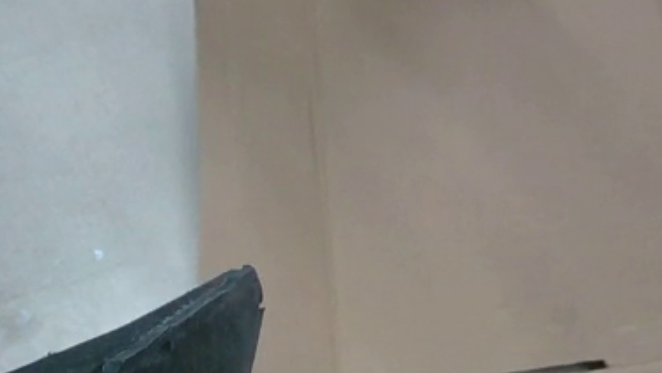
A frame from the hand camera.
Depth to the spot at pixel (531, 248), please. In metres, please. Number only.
0.349
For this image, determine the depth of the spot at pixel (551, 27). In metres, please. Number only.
0.371
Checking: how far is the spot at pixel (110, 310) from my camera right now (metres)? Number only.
0.405
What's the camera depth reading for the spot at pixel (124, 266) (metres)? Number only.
0.413
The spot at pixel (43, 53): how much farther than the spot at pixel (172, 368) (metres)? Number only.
0.369
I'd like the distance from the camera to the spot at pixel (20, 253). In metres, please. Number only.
0.429
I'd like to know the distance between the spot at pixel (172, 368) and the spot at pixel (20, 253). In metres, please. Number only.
0.342
